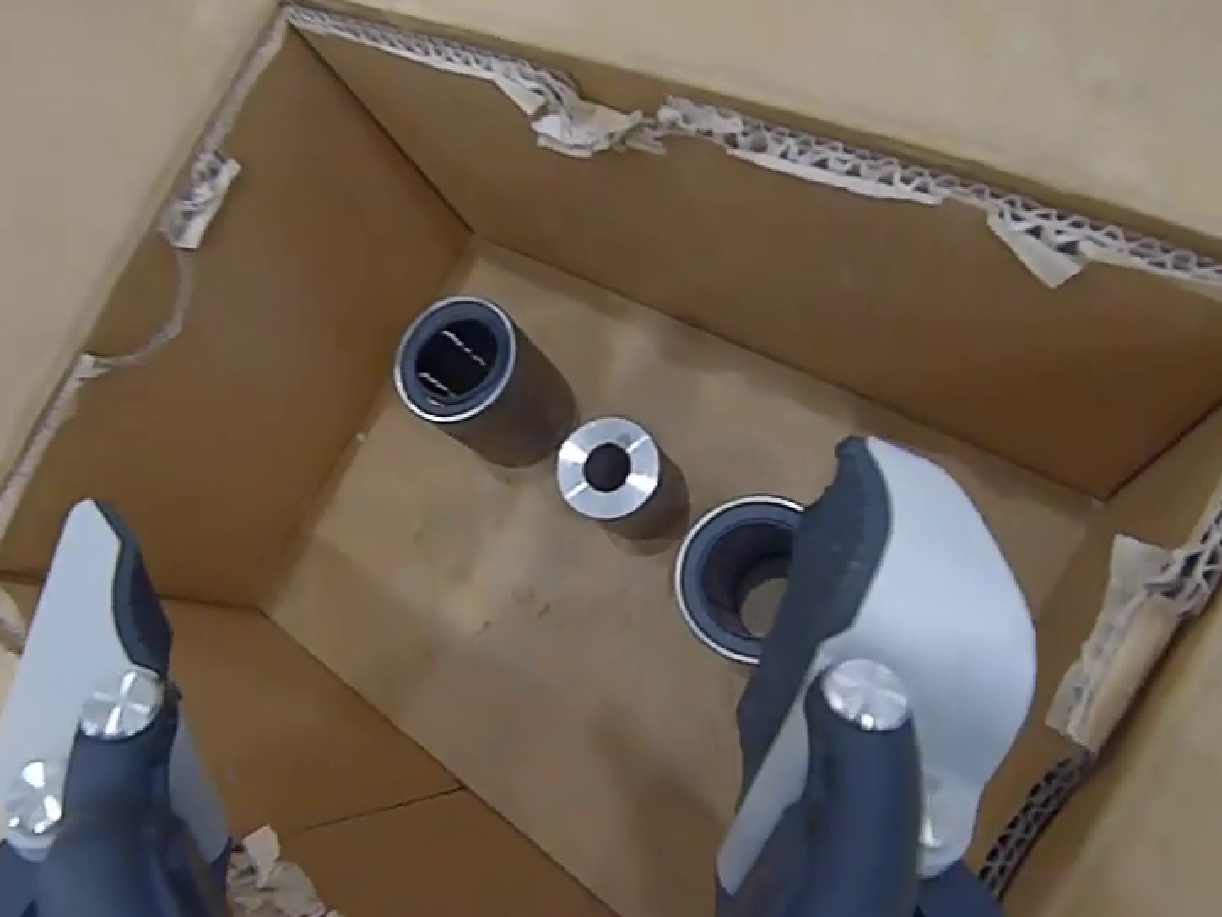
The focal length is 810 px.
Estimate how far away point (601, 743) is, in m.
0.32
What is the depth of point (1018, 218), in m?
0.16
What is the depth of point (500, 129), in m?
0.26
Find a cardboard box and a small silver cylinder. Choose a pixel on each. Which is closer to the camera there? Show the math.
Cardboard box: at (971, 44), depth ≈ 15.7 cm
Small silver cylinder: at (618, 477), depth ≈ 30.3 cm
Depths: 15.7 < 30.3
Answer: cardboard box
